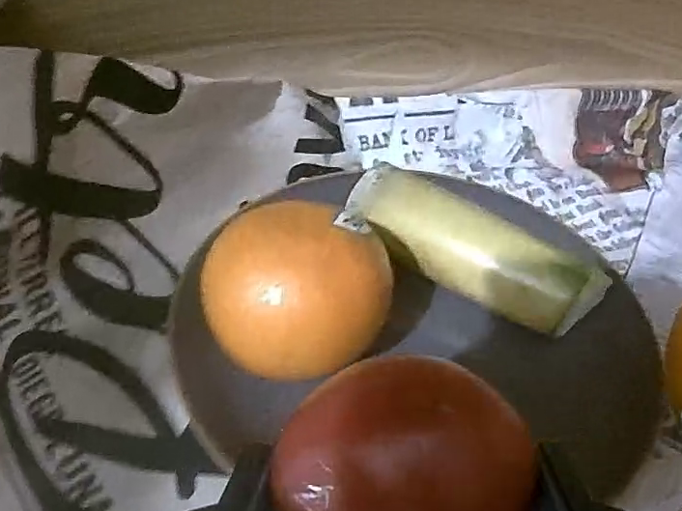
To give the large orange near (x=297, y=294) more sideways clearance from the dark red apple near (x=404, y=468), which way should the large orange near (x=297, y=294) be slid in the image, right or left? Left
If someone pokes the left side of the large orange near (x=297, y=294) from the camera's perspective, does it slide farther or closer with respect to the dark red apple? Closer
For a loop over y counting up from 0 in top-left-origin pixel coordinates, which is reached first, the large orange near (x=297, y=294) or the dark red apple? The large orange
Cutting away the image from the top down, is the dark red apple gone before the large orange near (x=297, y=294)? No
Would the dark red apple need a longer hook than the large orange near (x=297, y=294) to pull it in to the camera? No
